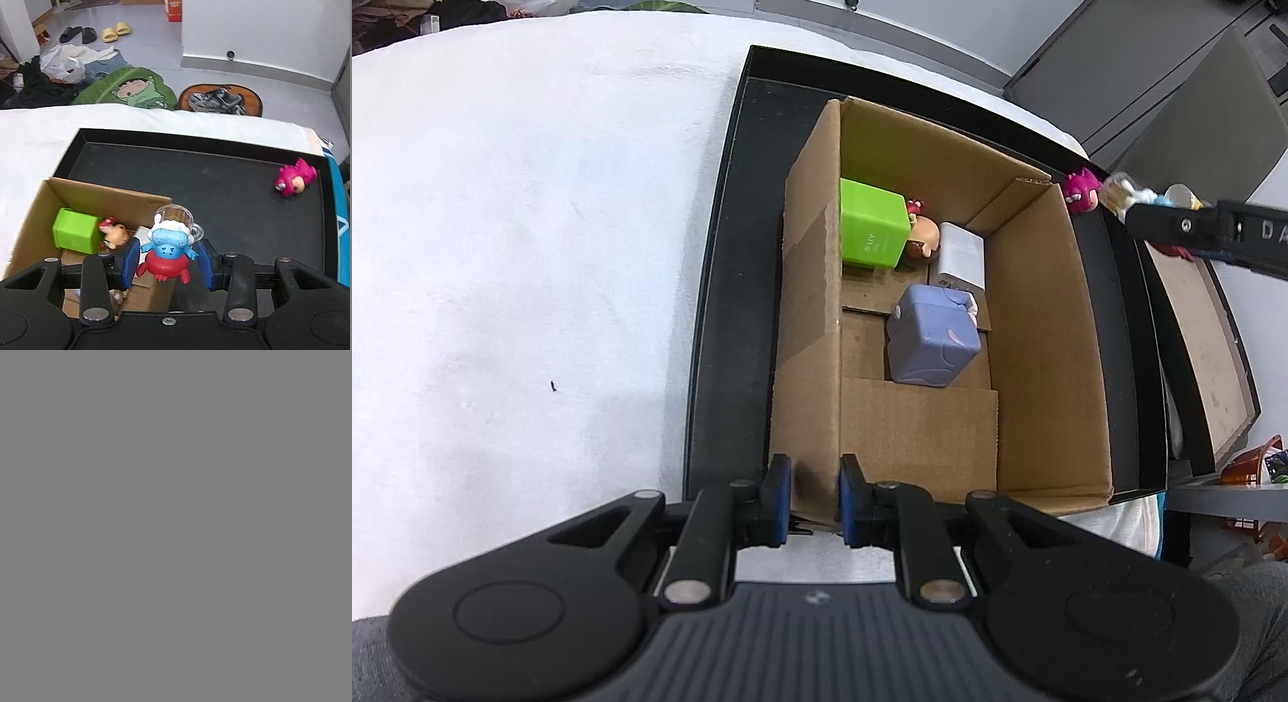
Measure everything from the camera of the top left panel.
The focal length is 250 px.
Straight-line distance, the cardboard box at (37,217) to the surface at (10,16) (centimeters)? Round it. 168 cm
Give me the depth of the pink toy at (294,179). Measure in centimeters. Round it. 32 cm
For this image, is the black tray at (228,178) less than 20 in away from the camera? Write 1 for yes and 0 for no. 1
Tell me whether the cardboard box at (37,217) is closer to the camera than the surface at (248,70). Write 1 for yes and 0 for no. 1
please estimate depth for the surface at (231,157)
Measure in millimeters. 388 mm
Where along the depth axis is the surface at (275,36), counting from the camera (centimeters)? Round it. 108 cm
